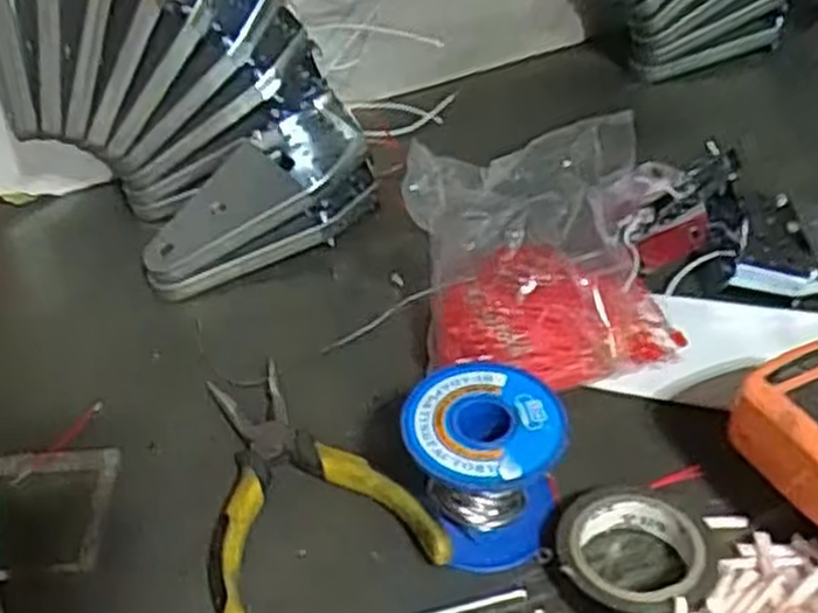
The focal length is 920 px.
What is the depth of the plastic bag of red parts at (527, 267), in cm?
46.7
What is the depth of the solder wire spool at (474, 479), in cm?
38.0
